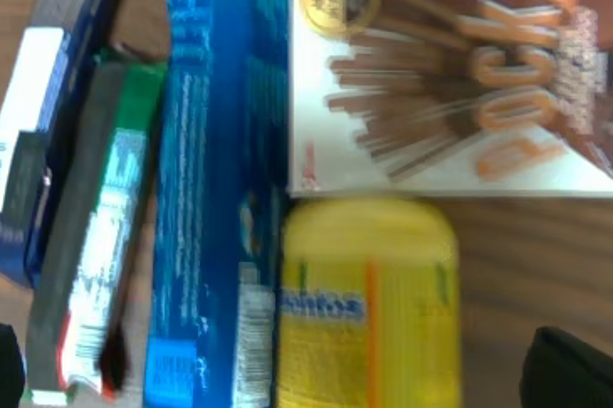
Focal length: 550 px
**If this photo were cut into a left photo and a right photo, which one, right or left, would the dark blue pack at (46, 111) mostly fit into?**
left

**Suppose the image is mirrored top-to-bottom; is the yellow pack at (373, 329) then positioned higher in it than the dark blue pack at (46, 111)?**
yes

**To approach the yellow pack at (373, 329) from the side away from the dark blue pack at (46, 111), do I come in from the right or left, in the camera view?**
right

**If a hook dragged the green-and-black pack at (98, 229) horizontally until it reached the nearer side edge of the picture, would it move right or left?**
left

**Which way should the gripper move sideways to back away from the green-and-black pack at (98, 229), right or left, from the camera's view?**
right

